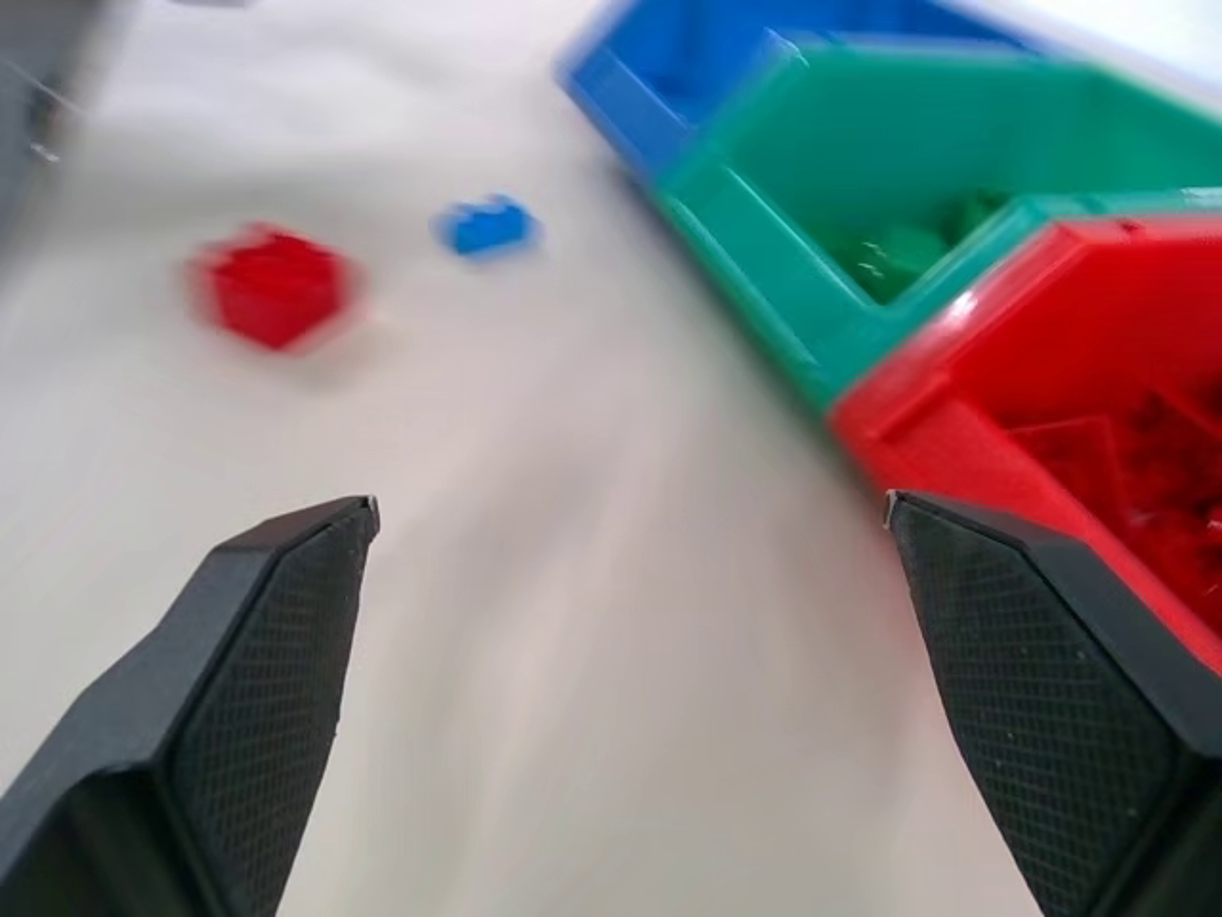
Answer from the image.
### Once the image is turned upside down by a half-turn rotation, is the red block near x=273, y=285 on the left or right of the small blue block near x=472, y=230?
Right

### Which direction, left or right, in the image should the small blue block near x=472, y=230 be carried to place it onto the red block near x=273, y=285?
Left

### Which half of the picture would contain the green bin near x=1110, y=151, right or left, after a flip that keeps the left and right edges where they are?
Right

